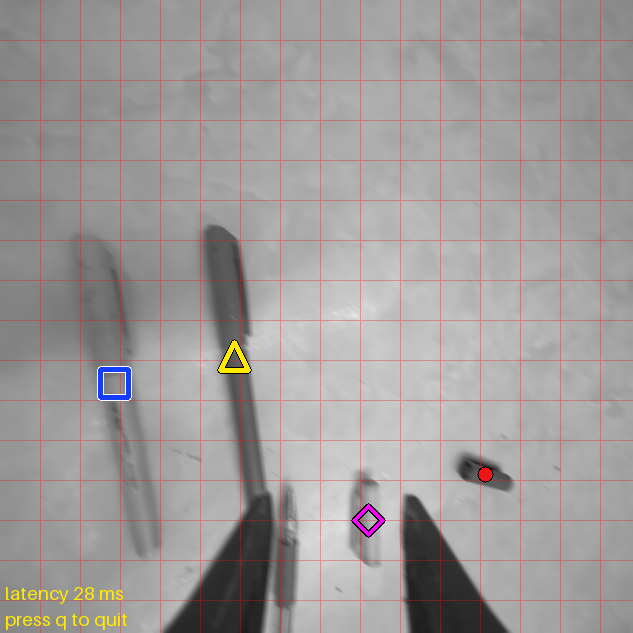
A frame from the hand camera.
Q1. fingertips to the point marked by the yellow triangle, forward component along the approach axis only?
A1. 8.7 centimeters

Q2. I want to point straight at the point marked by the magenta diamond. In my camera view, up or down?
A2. Down

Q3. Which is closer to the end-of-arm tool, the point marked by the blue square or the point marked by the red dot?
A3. The point marked by the blue square

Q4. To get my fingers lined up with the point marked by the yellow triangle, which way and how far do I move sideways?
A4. Left: 4.9 centimeters

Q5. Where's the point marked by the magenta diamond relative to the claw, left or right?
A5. Right

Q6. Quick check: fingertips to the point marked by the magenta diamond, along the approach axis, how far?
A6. 6.9 centimeters

